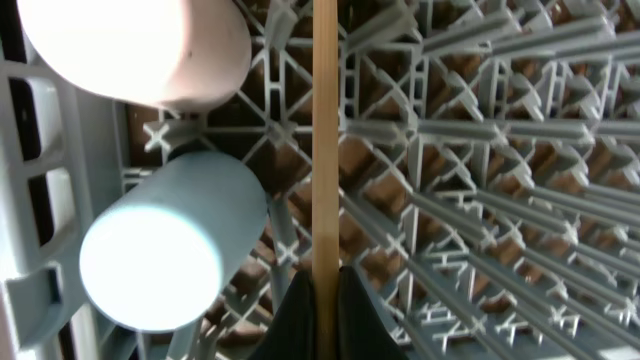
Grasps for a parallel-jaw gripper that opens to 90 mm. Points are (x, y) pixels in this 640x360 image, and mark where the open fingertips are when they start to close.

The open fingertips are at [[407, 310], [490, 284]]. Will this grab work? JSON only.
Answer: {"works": true}

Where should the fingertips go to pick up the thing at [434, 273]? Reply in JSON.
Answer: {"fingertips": [[431, 313], [469, 278]]}

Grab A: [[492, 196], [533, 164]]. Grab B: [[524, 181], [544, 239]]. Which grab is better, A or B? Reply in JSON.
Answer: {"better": "B", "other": "misses"}

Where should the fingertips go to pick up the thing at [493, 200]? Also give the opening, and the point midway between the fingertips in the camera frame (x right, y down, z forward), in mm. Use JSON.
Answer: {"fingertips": [[505, 244], [552, 181]], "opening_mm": 50, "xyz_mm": [135, 22, 205]}

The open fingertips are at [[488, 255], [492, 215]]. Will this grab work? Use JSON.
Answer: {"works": false, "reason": "misses"}

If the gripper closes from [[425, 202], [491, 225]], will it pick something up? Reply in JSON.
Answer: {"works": true}

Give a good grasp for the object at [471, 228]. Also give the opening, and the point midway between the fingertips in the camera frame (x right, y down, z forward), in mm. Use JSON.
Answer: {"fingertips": [[443, 242], [473, 195]], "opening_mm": 34, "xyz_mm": [86, 25, 197]}

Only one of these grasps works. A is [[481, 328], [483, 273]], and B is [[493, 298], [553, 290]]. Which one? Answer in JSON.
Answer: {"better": "B", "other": "misses"}

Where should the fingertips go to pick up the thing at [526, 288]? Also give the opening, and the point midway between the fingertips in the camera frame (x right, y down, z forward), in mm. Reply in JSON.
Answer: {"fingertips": [[522, 313], [526, 268]], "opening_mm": 34, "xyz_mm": [139, 76, 216]}

